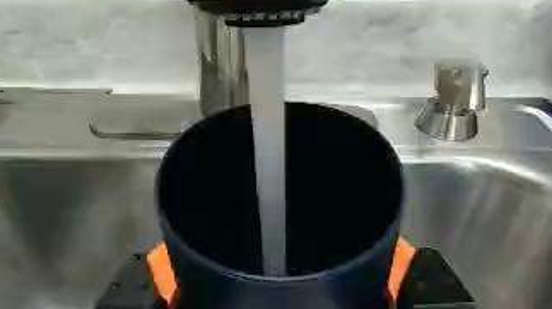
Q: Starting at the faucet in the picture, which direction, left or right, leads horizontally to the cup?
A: left
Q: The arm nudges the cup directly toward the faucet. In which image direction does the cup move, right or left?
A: right
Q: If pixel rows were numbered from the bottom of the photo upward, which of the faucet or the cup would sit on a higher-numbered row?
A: the faucet
